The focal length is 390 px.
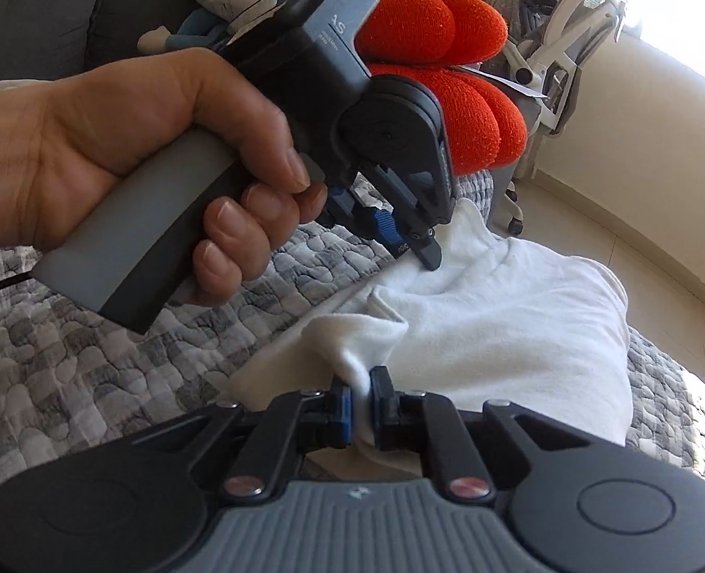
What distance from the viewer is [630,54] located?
132.0 cm

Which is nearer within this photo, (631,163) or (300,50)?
(300,50)

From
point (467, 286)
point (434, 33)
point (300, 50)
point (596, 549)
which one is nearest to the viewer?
point (596, 549)

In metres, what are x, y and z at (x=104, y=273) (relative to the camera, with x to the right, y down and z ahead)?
(-0.074, -0.004, 0.099)

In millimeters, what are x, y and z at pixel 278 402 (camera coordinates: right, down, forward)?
(-18, 29, 91)

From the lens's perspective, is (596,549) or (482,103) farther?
(482,103)

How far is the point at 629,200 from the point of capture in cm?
163.5

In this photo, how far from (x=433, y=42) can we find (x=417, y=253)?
0.341 m

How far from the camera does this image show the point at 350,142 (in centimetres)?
15.9

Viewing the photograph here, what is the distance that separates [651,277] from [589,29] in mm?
1189

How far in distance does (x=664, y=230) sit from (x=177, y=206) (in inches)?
88.45

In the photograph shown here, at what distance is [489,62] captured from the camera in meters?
1.068

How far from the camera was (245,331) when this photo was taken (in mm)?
203

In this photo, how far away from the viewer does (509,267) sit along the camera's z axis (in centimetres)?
22.5

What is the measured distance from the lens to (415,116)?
0.137 metres

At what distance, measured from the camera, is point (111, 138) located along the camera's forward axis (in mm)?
100

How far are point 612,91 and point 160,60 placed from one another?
219.5cm
